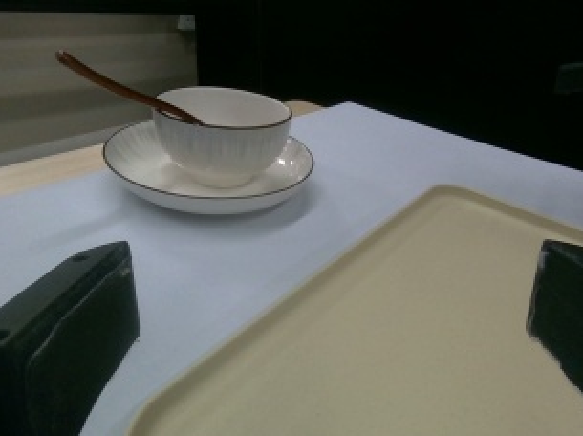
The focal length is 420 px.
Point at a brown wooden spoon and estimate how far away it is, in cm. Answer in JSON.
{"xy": [69, 62], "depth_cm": 25.8}
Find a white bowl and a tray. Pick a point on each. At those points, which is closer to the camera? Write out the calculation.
White bowl: at (226, 148), depth ≈ 30.7 cm
Tray: at (390, 368), depth ≈ 21.8 cm
Comparison: 21.8 < 30.7
Closer to the camera: tray
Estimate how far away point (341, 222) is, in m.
0.35
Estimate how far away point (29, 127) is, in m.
1.42
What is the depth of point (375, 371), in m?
0.21
